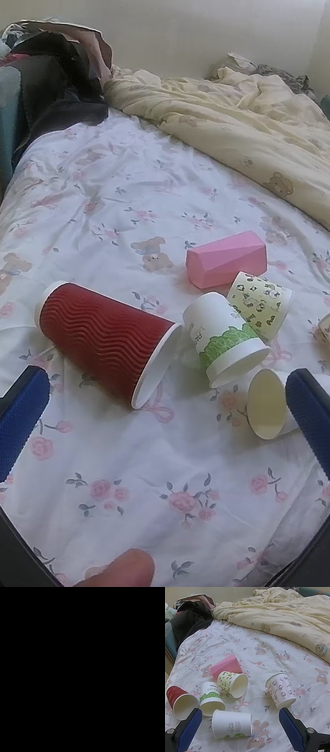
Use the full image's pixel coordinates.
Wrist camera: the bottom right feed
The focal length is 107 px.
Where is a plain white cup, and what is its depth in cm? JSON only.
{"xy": [231, 725], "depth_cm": 20.6}
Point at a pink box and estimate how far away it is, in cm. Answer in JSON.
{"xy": [226, 666], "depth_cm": 33.5}
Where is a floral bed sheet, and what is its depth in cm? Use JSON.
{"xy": [279, 651], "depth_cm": 37.8}
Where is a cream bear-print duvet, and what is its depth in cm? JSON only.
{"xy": [313, 617], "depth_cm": 42.2}
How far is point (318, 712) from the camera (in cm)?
21.0
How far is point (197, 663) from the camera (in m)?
0.463
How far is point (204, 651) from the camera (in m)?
0.503
